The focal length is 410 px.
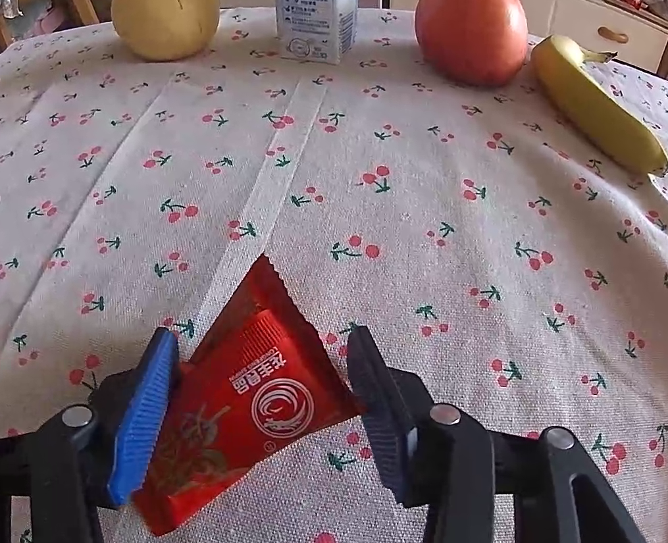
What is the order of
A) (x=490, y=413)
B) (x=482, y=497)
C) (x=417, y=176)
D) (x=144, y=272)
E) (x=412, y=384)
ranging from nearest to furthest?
(x=482, y=497) → (x=412, y=384) → (x=490, y=413) → (x=144, y=272) → (x=417, y=176)

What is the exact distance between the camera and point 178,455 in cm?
9.7

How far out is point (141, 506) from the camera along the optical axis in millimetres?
95

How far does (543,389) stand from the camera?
12.6 centimetres

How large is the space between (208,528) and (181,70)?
263mm

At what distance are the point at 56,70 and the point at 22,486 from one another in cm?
34.1

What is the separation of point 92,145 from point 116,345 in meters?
0.132

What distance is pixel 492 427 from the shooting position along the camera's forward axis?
4.73 inches

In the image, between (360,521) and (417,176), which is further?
(417,176)

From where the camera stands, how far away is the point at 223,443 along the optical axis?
0.317ft

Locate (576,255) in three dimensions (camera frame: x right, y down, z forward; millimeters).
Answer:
(110, -4, 159)

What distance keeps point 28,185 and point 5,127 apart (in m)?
0.092

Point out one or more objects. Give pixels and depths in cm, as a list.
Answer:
- yellow pear [166, 10]: 20.7 cm
- cherry-print worktop [461, 208]: 17.1 cm
- banana [593, 108]: 19.3 cm
- red apple [472, 27]: 19.7 cm
- red snack wrapper [251, 399]: 9.8 cm

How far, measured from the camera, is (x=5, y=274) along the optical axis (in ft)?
0.464

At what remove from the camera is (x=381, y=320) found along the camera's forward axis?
141 mm

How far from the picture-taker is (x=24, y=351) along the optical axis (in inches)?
4.84

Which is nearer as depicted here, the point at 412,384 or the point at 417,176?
the point at 412,384

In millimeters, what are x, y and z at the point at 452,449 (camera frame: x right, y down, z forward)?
(24, 35, 71)
